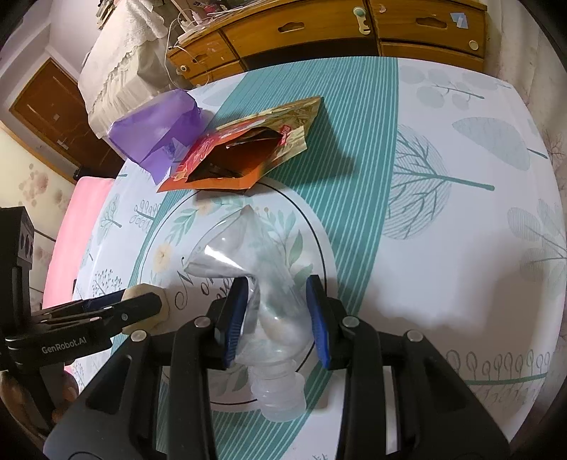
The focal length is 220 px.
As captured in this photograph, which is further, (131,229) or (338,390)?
(131,229)

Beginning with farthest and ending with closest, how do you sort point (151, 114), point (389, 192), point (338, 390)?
1. point (151, 114)
2. point (389, 192)
3. point (338, 390)

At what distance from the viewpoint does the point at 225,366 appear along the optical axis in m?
0.060

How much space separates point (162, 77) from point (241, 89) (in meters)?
0.970

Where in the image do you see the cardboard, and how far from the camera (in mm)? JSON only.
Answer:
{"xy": [141, 290], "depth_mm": 150}

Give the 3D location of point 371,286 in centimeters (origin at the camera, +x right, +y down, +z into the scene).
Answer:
(5.7, 3.9, 11.7)

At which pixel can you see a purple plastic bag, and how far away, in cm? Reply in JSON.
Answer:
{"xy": [152, 134], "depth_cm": 19.4}

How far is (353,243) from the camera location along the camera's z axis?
0.133 meters

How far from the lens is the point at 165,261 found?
0.196 metres

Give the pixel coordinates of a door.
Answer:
(46, 105)

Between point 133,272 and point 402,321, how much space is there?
26.9 centimetres

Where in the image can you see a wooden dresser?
(319,28)

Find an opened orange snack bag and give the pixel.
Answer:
[233, 155]

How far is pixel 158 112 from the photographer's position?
18.6cm

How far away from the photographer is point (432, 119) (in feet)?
0.460

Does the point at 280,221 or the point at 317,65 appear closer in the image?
the point at 280,221

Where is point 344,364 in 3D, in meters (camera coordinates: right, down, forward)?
(0.023, 0.048, 0.059)

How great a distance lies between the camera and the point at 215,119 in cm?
26.8

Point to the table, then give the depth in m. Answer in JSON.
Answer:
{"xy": [442, 265], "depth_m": 0.102}

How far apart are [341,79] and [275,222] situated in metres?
0.187

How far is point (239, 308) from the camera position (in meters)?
0.086

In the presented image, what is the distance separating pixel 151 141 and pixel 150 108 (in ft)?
0.123

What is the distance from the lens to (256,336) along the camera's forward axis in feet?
0.296
